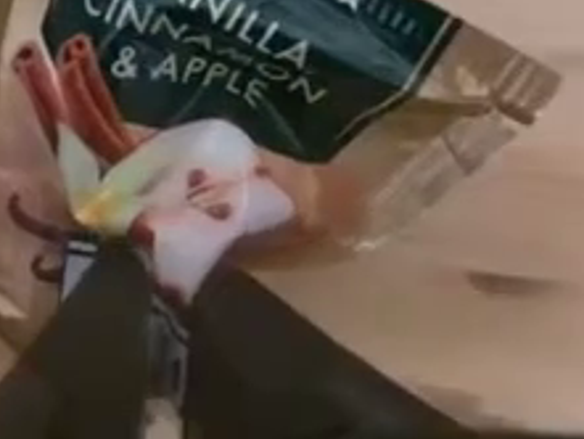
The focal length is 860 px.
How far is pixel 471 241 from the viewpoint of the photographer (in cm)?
13.4

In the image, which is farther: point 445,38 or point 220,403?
point 445,38

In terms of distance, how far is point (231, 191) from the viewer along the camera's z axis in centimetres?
11.0

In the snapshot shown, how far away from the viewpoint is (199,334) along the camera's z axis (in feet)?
0.28

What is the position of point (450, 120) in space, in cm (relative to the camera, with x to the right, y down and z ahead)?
(1.9, -1.3, 11.6)

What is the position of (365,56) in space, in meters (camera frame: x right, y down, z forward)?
(0.009, -0.020, 0.110)

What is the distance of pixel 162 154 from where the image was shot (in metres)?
0.11

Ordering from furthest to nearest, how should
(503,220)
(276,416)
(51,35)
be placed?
(503,220), (51,35), (276,416)

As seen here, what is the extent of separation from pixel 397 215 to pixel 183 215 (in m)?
0.03

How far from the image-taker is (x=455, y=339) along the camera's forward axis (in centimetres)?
13.6

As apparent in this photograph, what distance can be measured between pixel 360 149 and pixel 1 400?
63mm

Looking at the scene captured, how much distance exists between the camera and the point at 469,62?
11.4 cm

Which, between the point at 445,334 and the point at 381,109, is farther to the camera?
the point at 445,334

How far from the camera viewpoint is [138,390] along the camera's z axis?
0.228 ft

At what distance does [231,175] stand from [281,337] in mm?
33

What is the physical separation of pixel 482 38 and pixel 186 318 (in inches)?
2.12

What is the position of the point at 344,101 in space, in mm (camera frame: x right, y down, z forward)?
(6, -15, 111)

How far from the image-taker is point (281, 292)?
13.0 cm

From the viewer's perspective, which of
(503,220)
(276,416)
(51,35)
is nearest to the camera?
(276,416)

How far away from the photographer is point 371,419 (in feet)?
0.23

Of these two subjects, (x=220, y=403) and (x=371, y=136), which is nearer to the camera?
(x=220, y=403)
